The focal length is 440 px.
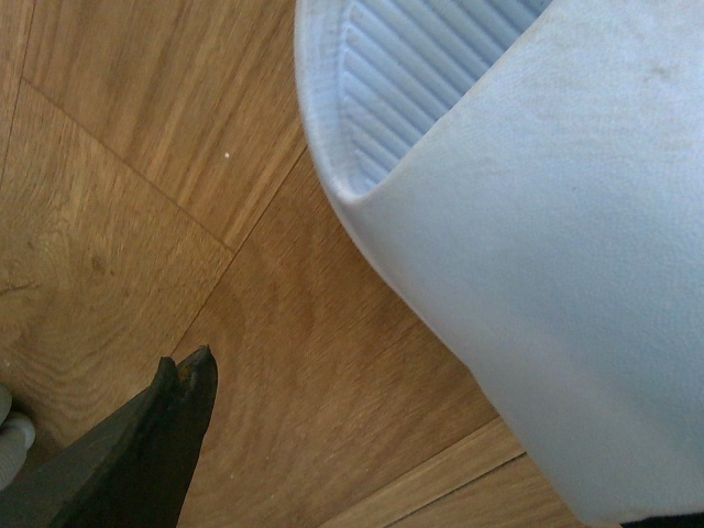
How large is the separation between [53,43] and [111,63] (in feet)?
0.08

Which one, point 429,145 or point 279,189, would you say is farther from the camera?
point 279,189

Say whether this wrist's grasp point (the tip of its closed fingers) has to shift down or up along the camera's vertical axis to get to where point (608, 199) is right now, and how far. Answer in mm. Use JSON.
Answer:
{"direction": "up", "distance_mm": 31}

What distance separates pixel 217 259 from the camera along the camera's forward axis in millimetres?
164

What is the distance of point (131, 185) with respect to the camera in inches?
6.37

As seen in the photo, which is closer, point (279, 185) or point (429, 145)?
point (429, 145)

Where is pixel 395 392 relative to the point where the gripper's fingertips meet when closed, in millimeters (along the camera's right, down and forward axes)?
(8, 24, 61)

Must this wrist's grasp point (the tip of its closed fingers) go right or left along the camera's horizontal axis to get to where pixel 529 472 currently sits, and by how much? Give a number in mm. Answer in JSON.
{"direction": "right", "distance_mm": 55}

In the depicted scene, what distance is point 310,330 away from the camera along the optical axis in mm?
164

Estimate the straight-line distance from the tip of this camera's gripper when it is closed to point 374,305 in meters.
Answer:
0.05

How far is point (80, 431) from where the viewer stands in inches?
9.84

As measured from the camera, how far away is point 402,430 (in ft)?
0.56

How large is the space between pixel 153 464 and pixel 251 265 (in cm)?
9.4

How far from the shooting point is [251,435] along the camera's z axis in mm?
201

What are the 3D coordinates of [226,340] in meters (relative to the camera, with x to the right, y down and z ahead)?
(-0.051, 0.029, 0.180)

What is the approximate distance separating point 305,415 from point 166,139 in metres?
0.12

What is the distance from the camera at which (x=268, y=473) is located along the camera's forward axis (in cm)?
21.0

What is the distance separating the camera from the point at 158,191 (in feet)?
0.52

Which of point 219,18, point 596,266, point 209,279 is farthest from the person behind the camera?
point 209,279

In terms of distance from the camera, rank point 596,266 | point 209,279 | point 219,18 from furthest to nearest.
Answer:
point 209,279
point 219,18
point 596,266

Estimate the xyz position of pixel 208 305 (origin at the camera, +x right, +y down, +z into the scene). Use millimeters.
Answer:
(-57, 14, 175)

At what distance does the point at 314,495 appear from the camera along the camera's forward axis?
0.20 m

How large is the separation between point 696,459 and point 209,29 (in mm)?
150

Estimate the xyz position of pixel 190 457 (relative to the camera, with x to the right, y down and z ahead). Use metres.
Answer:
(-0.031, 0.037, 0.085)

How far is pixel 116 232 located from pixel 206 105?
0.233ft

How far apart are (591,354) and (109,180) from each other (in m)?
0.17
